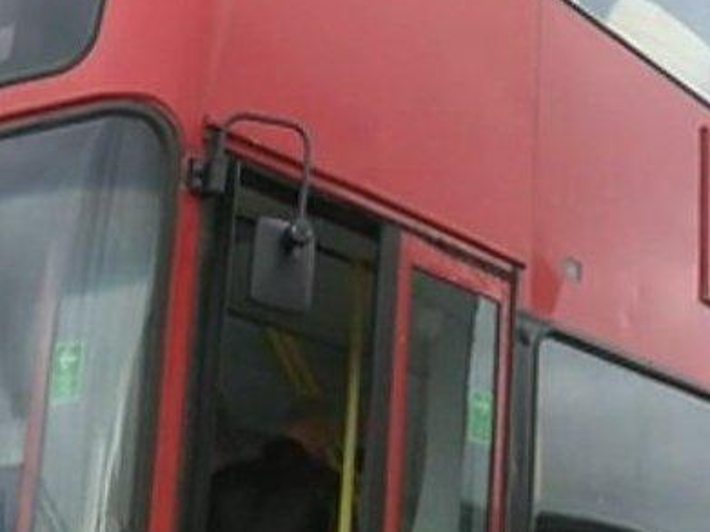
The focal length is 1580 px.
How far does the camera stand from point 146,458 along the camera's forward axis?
3718mm

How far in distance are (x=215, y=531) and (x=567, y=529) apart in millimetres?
1284

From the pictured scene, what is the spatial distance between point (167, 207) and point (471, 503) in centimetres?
147

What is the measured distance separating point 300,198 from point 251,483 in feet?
3.73

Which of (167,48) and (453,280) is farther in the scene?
(453,280)

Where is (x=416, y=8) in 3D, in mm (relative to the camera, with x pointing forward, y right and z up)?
(4935, 191, 795)

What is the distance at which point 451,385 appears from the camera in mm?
4703

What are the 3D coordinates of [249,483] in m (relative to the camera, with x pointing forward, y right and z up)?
(4.81, -0.32, -0.67)

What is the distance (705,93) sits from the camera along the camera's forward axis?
663cm

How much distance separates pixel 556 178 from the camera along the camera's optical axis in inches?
214

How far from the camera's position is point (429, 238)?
15.4 ft

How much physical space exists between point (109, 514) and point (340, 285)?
1753 millimetres

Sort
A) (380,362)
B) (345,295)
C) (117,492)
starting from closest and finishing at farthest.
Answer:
(117,492) < (380,362) < (345,295)

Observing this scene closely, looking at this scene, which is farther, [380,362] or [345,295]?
[345,295]

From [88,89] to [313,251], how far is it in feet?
2.35

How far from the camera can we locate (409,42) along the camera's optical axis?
4.87 m

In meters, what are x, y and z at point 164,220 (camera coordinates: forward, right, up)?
(3.85, -0.46, 0.11)

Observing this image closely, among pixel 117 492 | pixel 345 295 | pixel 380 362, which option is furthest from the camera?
pixel 345 295

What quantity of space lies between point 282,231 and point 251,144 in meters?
0.31

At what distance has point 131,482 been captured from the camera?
3.70 meters

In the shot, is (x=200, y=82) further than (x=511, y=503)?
No

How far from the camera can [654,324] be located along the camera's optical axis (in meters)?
5.90

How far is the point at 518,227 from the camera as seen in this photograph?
17.0ft
